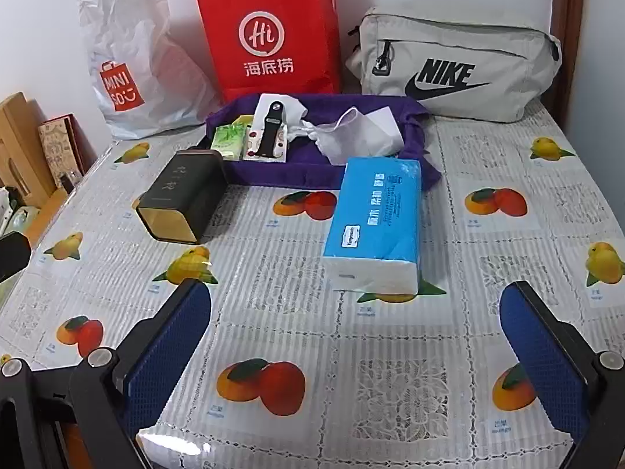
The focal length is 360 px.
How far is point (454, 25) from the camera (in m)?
0.551
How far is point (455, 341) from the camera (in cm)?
29.8
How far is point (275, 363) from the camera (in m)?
0.292
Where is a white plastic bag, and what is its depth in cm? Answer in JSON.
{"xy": [149, 89], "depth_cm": 55.1}
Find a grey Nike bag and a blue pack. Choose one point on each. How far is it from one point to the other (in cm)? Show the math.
Grey Nike bag: pixel (463, 63), depth ≈ 55.2 cm
Blue pack: pixel (372, 244), depth ≈ 32.6 cm
Difference in the image plane ≈ 30.2 cm
Depth difference = 55.2 - 32.6 = 22.6 cm
Straight-line distance = sqrt(difference in the image plane^2 + depth difference^2) = sqrt(30.2^2 + 22.6^2) = 37.7 cm
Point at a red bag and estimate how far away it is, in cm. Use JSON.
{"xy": [268, 18], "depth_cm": 55.4}
